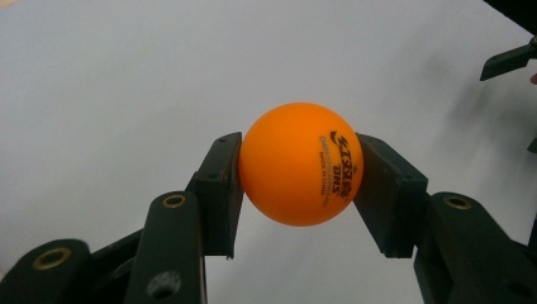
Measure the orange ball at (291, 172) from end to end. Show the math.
True size ≈ 4.1 cm
Opposite edges: (257, 207), (343, 120)
Size in the image = √((343 − 257)² + (207 − 120)²) = 122 px
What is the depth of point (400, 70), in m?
0.310
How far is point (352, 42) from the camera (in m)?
0.309
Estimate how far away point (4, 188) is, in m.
0.190
